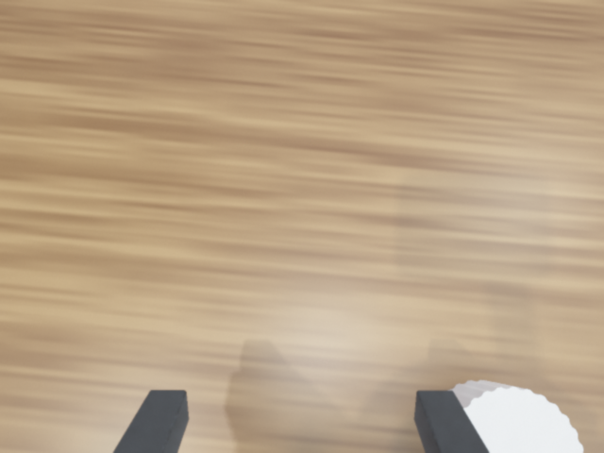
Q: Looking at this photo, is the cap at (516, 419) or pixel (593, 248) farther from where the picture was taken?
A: pixel (593, 248)
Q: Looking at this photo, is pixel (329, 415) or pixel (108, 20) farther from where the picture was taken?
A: pixel (108, 20)
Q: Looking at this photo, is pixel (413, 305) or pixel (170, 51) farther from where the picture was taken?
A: pixel (170, 51)
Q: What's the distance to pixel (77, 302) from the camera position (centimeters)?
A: 16.3
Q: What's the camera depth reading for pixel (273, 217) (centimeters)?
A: 17.2
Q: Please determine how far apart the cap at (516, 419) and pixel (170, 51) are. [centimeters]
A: 18.7
